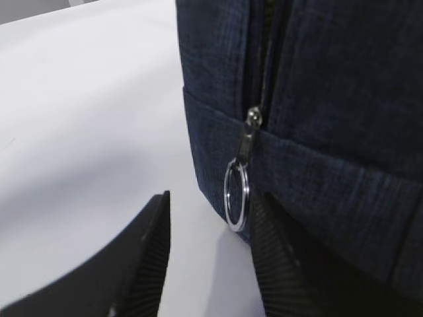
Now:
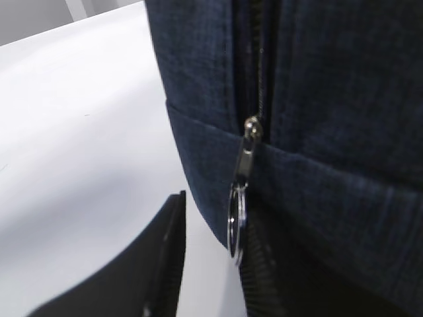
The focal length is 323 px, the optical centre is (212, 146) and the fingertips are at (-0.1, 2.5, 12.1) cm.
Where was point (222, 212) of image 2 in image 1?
[221, 188]
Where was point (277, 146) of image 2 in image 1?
[272, 133]
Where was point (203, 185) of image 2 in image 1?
[208, 163]
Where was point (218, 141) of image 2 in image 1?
[224, 125]
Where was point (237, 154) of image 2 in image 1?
[238, 138]
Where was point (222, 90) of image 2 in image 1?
[232, 81]
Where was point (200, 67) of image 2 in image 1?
[217, 61]
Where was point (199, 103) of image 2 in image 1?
[211, 91]
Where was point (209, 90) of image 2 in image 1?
[221, 80]
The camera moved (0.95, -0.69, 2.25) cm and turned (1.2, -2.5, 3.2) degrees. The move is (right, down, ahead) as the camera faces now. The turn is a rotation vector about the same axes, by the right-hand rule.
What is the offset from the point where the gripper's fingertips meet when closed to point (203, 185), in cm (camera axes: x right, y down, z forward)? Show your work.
Match in image 1: (208, 163)
Lens distortion: small
With the camera's turn undone = (208, 163) rotated by (-1.2, 2.5, -3.2) degrees = (223, 170)
Shift in x = 223 − 203 = 20 px
Pixels from centre = 223 − 212 = 11 px
Depth = (focal length × move right − pixels from centre × move ahead) / shift = (323 × 0.95 − 11 × 2.25) / 20 = (306.85 − 24.75) / 20 = 282.1 / 20 = 14.1 cm
Right of the camera = (x − centre x) × depth / focal length = (203 − 212) × 14.1 / 323 = -0.4 cm
Down from the camera = (y − centre y) × depth / focal length = (185 − 146) × 14.1 / 323 = 1.7 cm
From the fingertips = (right, down, depth) − fingertips = (-0.4, 1.7, 14.1) − (-0.1, 2.5, 12.1) = (-0.3, -0.8, 2.0) cm
Would the fingertips close on that exact spot? no
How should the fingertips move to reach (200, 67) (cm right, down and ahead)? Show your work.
Match in image 1: (217, 61)
Lens distortion: small
With the camera's turn undone = (217, 61) rotated by (-1.2, 2.5, -3.2) degrees = (226, 68)
Shift in x = 226 − 200 = 26 px
Pixels from centre = 226 − 212 = 14 px
Depth = (focal length × move right − pixels from centre × move ahead) / shift = (323 × 0.95 − 14 × 2.25) / 26 = (306.85 − 31.5) / 26 = 275.35 / 26 = 10.6 cm
Right of the camera = (x − centre x) × depth / focal length = (200 − 212) × 10.6 / 323 = -0.4 cm
Down from the camera = (y − centre y) × depth / focal length = (67 − 146) × 10.6 / 323 = -2.6 cm
From the fingertips = (right, down, depth) − fingertips = (-0.4, -2.6, 10.6) − (-0.1, 2.5, 12.1) = (-0.3, -5.1, -1.5) cm
Would the fingertips close on that exact spot? no
